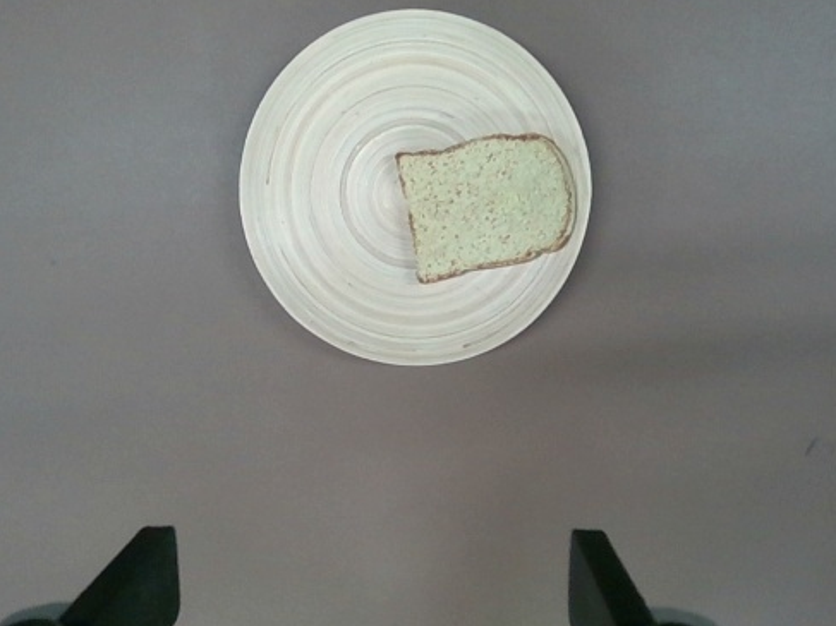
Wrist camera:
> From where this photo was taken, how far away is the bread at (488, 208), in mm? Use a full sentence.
The bread at (488, 208) is at a depth of 573 millimeters.
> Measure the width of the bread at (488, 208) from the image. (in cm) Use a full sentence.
The real-world width of the bread at (488, 208) is close to 14.4 centimeters.
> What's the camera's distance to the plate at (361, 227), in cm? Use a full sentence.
The plate at (361, 227) sits 60.9 centimeters from the camera.
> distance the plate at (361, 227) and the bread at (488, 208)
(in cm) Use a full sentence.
Taking depth into account, the plate at (361, 227) and the bread at (488, 208) are 11.8 centimeters apart.
